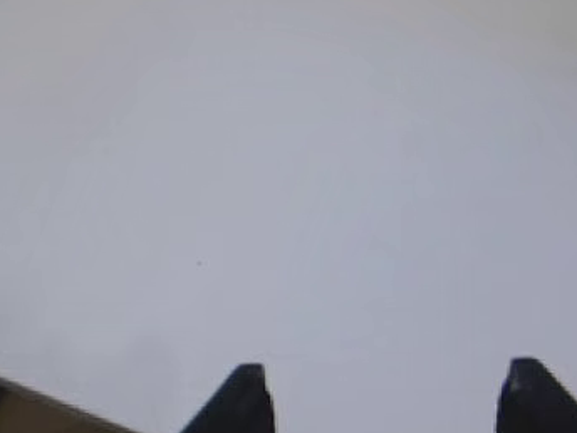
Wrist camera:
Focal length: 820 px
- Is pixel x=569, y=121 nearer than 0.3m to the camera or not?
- No.
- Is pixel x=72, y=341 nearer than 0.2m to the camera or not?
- No.
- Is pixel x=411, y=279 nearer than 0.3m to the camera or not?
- No.
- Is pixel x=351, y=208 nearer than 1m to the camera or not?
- Yes.
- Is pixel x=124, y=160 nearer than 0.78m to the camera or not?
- Yes.
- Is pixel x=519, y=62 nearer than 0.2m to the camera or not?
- No.
